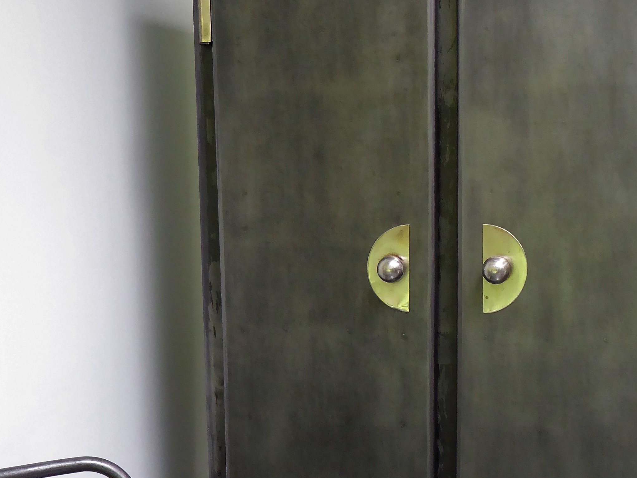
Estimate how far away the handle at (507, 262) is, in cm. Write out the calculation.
Edge pixels: (493, 224), (493, 312)
Physical size ≈ 15.0 cm
Size in the image = 312 − 224 = 88 px
Focal length ≈ 1040 px
Depth = focal length × physical size ÷ size in the image = 1040 × 15.0 ÷ 88 = 177.3 cm
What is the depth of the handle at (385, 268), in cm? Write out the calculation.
Edge pixels: (400, 225), (400, 310)
Physical size ≈ 15.2 cm
Size in the image = 310 − 225 = 85 px
Depth = focal length × physical size ÷ size in the image = 1040 × 15.2 ÷ 85 = 186.0 cm
